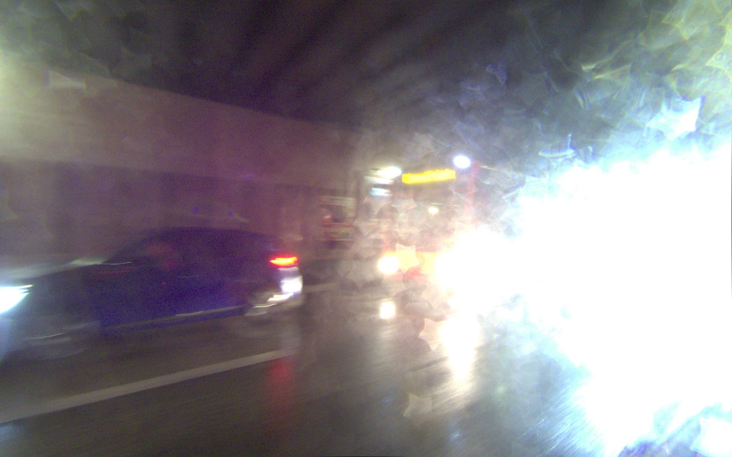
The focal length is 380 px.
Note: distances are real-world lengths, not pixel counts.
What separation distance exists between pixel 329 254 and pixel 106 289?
882 centimetres

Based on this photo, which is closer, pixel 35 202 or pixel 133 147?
pixel 35 202

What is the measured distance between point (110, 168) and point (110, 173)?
10 cm

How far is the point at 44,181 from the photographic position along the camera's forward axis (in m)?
8.37

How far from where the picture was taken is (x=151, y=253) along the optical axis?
15.8 feet

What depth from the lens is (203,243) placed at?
5224 millimetres

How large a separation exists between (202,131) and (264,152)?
181 cm

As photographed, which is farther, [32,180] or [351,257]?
[351,257]

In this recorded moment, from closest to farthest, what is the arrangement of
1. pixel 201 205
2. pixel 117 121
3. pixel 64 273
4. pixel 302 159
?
1. pixel 64 273
2. pixel 117 121
3. pixel 201 205
4. pixel 302 159

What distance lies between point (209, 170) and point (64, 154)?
3.19 metres

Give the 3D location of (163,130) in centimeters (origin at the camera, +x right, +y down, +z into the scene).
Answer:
(-512, -233, 982)

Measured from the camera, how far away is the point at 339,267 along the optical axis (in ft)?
38.1

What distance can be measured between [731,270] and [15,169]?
22.9m

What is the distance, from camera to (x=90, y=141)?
29.1 feet

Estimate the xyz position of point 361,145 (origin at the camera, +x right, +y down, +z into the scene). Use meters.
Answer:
(0.00, -2.77, 13.79)

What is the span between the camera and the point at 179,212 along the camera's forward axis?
33.1 ft

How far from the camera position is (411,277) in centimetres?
832

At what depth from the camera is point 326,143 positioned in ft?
42.2

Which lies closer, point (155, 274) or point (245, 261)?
point (155, 274)

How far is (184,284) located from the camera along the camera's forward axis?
496 centimetres

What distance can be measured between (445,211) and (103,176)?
8.03 metres

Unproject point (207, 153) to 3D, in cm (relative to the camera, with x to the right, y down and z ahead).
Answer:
(-427, -190, 1050)

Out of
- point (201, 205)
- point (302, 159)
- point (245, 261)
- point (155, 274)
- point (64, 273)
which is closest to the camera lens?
point (64, 273)
